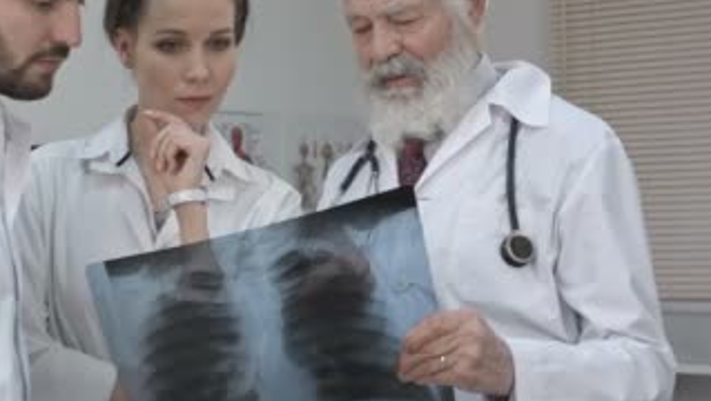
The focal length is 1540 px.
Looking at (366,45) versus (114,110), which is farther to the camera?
(114,110)

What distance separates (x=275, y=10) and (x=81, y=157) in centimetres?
236

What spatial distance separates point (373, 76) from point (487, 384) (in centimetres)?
51

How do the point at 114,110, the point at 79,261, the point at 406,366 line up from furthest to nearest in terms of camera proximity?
1. the point at 114,110
2. the point at 79,261
3. the point at 406,366

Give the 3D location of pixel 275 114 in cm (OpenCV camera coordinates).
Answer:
(-23, -25, 441)

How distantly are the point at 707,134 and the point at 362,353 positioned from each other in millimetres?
3276

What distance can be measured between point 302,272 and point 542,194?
347 mm

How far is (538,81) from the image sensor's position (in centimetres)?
210

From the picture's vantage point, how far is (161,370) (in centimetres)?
185

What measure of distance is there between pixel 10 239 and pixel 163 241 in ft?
1.28

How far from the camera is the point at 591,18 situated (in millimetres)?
5146

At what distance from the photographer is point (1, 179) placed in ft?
6.01

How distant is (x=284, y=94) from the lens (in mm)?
4473

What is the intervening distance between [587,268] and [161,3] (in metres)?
0.71

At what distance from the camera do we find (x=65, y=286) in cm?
214

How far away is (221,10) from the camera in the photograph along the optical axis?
2198 mm

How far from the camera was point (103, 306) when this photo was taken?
186 cm

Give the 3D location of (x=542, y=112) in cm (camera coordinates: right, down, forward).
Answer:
(24, -11, 203)

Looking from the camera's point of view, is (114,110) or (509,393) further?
(114,110)

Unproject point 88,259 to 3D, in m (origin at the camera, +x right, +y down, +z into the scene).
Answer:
(-0.37, 0.08, 2.13)

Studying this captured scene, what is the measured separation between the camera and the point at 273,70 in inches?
175

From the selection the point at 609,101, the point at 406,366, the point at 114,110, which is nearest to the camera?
the point at 406,366
